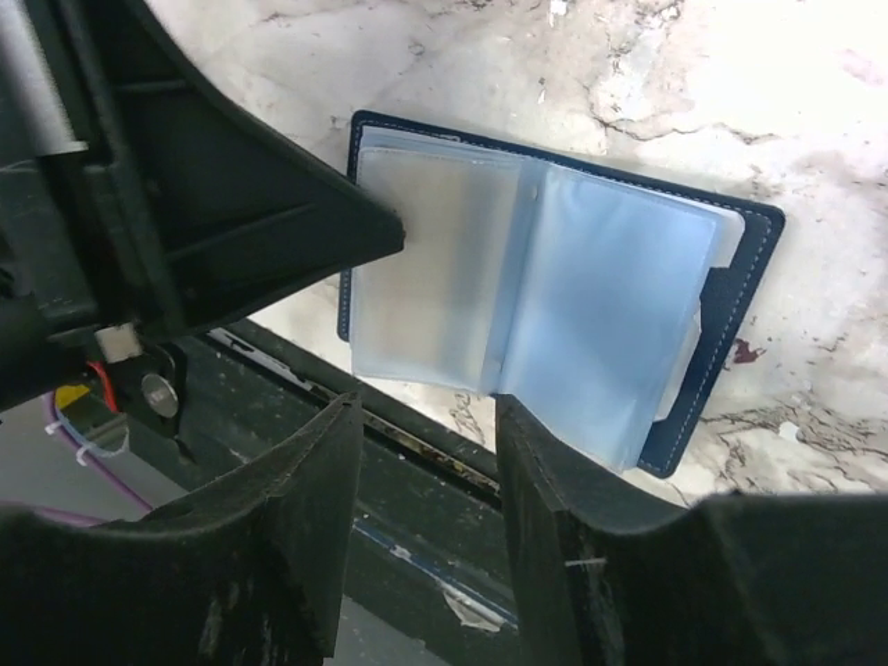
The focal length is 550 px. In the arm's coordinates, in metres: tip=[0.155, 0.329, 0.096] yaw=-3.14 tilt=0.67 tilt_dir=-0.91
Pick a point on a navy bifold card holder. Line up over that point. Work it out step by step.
Navy bifold card holder: pixel (584, 290)
Spot straight below the gripper: (515, 327)
Offset right in the picture ≈ 0.027 m
Offset up in the picture ≈ 0.020 m
Picture right, in the arm's axes = (cos(yaw), sin(yaw)) = (cos(-3.14), sin(-3.14)) = (-1.000, -0.002)
Picture up, in the arm's axes = (-sin(yaw), cos(yaw)) = (0.002, -1.000)
Move = offset right · picture right + offset up · picture up = 0.027 · (-1.000, -0.002) + 0.020 · (0.002, -1.000) = (-0.027, -0.020) m
New position = tip + move = (0.155, 0.329) + (-0.027, -0.020) = (0.128, 0.309) m
Distance to move = √((-0.027)² + (-0.020)²) = 0.034 m
Lined up before moving (within 0.02 m)? 0.034 ≥ 0.02, so no
